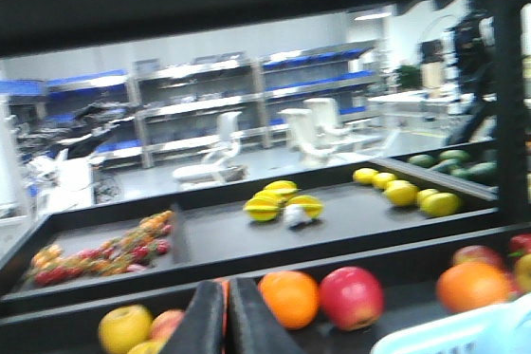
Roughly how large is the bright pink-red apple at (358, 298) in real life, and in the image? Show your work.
True span ≈ 9.4 cm
Edges: (320, 298), (383, 298)
Span in the image = 383 − 320 = 63 px
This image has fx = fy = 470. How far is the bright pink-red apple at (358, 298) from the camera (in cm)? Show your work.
Depth = focal length × true span ÷ span in the image = 470 × 9.4 ÷ 63 = 70.1 cm
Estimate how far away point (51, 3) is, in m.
0.937
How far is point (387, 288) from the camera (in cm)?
85.9
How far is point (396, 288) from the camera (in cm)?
85.5
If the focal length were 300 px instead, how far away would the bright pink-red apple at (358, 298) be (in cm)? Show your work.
Depth = focal length × true span ÷ span in the image = 300 × 9.4 ÷ 63 = 44.8 cm
